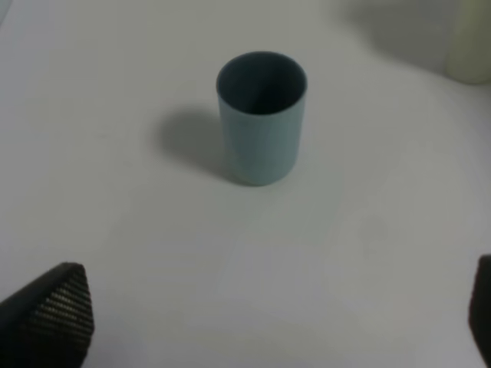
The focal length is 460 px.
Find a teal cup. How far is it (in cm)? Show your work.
Pixel: (261, 84)
Opposite edges: (257, 52), (274, 181)
Size in pixels = √((274 - 257)² + (181 - 52)²) = 130 px
True size ≈ 10.4 cm
Depth = focal length · true size / size in pixels = 460 · 10.4 / 130 = 36.8 cm
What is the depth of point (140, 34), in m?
0.497
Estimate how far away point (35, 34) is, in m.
0.503
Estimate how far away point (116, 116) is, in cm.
43.4
